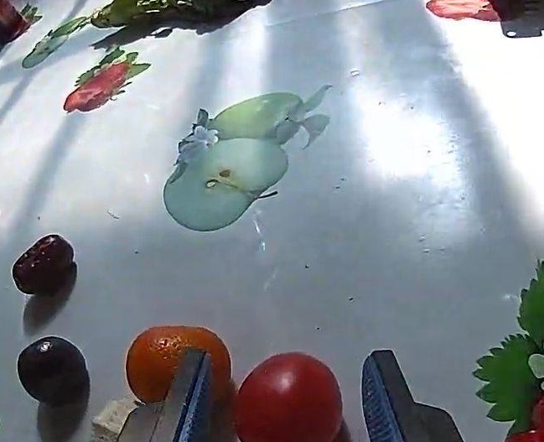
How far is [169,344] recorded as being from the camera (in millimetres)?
148

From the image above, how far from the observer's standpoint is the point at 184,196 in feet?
0.762

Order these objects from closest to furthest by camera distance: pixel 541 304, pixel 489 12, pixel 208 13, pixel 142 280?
pixel 541 304 → pixel 142 280 → pixel 489 12 → pixel 208 13

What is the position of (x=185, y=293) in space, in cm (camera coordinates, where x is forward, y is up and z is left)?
(19.4, -2.8, 3.3)

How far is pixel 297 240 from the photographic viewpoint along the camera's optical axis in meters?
0.193

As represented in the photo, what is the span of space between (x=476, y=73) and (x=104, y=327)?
19.9 cm

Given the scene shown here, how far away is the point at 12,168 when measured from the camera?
0.323 meters

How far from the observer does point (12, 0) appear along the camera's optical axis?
0.643m

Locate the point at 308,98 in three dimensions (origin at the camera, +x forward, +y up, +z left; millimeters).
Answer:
(250, 61, -18)

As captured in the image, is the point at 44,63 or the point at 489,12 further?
the point at 44,63

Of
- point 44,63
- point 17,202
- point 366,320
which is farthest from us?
point 44,63

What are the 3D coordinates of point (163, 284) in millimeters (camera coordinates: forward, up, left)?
(201, -25, 43)

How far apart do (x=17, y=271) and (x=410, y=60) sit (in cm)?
21.5

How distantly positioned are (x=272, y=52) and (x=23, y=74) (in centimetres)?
30.2

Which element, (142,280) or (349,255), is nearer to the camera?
(349,255)

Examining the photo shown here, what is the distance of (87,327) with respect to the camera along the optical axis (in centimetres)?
20.1

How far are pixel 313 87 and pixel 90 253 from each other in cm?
13.7

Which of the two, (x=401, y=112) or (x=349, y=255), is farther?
(x=401, y=112)

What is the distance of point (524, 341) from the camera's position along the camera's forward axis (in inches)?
5.32

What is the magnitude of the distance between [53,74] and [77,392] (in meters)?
0.332

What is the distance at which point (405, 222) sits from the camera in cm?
18.0

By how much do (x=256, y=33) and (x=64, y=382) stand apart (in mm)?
241

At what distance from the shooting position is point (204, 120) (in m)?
0.269
